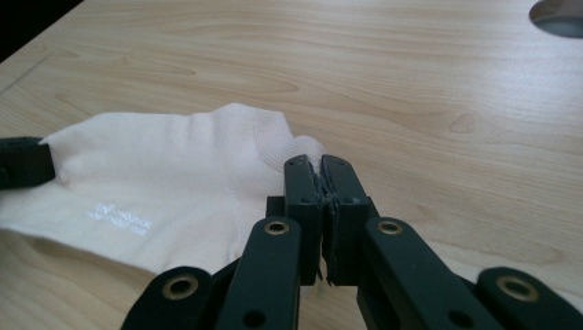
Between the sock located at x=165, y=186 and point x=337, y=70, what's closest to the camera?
the sock located at x=165, y=186
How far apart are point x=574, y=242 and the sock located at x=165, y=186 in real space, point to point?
18.5cm
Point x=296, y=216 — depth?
7.6cm
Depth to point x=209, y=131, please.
14.5cm
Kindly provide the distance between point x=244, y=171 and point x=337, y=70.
11.9cm
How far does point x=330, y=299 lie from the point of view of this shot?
12.8cm
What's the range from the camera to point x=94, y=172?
16.8cm
